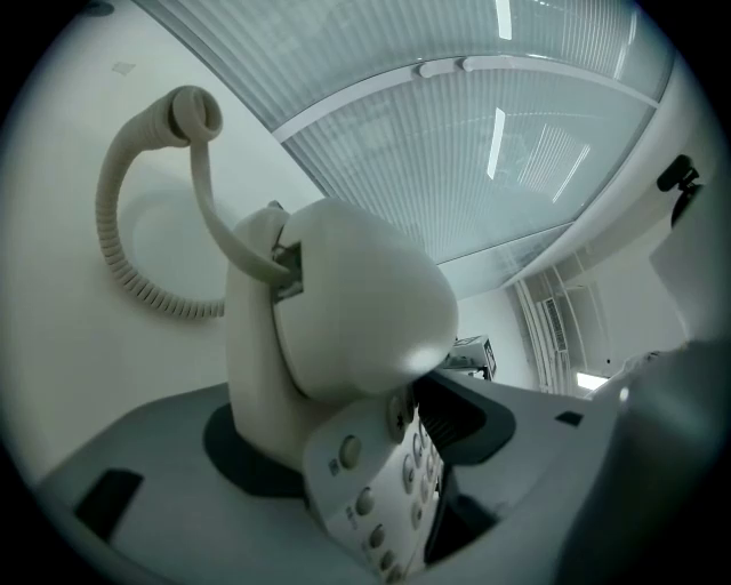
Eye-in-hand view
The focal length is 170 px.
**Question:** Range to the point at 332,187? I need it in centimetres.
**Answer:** 46.8 cm

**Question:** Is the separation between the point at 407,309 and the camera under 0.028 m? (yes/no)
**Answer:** no

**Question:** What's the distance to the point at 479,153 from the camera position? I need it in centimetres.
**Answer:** 39.5 cm

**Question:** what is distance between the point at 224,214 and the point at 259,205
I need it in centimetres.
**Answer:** 6.3 cm

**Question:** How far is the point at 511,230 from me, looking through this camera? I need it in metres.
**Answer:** 0.808 m

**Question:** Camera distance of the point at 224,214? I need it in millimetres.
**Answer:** 155 mm

